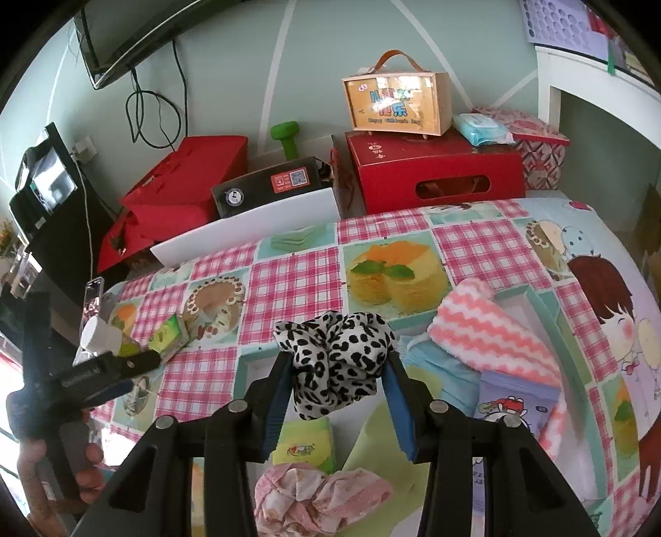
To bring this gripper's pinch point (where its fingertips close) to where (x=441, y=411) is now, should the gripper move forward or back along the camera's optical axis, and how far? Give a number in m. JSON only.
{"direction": "back", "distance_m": 0.057}

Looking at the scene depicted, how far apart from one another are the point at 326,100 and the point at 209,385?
64.6 centimetres

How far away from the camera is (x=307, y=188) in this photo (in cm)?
38.8

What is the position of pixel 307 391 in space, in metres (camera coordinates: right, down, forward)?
(-0.013, 0.046, 0.110)

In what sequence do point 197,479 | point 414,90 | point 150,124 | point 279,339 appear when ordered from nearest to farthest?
point 279,339, point 197,479, point 414,90, point 150,124

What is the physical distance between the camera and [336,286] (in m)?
0.294

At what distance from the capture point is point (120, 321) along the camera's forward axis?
36.7cm

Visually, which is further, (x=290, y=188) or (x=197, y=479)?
(x=290, y=188)

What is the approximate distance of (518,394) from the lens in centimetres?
12.8

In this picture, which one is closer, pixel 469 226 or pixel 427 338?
pixel 427 338

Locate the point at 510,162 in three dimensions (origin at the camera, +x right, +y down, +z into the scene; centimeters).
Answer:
(33.5, -24.6, 35.5)

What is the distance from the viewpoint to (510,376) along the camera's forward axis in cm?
14.1

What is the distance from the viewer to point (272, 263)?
342mm

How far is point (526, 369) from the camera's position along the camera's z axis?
0.137 meters

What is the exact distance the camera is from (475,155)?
14.22 inches

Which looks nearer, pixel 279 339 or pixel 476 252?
pixel 279 339

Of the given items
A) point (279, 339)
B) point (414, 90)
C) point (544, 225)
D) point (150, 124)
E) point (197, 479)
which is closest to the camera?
point (279, 339)

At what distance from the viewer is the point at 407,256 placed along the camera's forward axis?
0.296m

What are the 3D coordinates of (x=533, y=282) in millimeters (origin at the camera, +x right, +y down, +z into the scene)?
(230, -9, 228)

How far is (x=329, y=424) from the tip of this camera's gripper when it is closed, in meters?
0.084

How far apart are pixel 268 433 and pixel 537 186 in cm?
70.4

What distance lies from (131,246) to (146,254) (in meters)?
0.146

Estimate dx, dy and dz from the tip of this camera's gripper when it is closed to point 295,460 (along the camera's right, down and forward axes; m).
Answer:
(-0.030, 0.087, 0.024)

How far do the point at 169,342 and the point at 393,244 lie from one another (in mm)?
316

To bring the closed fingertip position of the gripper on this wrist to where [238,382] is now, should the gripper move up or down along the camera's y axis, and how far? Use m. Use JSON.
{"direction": "down", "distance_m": 0.049}

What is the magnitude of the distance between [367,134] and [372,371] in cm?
56.3

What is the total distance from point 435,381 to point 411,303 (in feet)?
0.324
